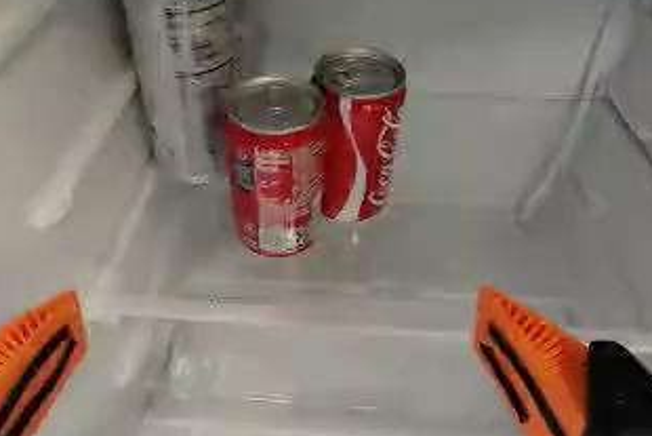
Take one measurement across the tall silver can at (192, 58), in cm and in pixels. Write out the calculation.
Real size ≈ 6.1 cm
Opposite edges: (137, 67), (232, 52)
Size in the image = √((232 - 137)² + (67 - 52)²) = 96 px
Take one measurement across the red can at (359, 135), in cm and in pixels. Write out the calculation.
Real size ≈ 11.2 cm
Opposite edges: (359, 49), (359, 220)
Size in the image = 220 - 49 = 171 px
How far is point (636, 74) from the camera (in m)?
0.402
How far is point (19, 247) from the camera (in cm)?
23.6
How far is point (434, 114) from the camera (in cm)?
49.8
